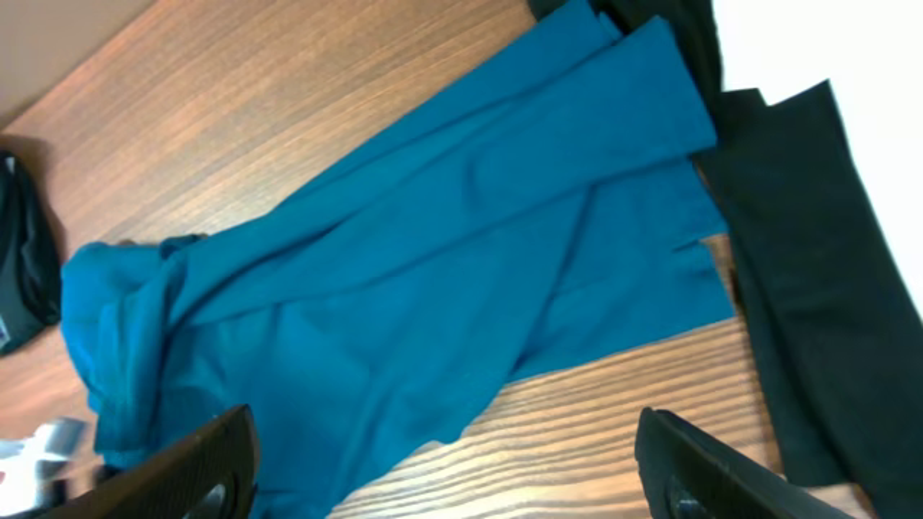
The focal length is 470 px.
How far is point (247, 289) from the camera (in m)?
0.435
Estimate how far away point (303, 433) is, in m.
0.424
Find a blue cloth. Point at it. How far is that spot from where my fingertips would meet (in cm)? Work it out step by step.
Where the fingertips would meet: at (455, 430), depth ≈ 9.5 cm
Blue cloth: at (485, 254), depth ≈ 37.2 cm
Forward = object depth - fingertip depth = 37.2 - 9.5 = 27.7 cm
Right of the fingertips ≈ 2.3 cm
Down from the fingertips ≈ -3.8 cm
Distance = √(forward² + right² + down²) = √(27.7² + 2.3² + (-3.8)²) = 28.1 cm
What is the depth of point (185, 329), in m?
0.463
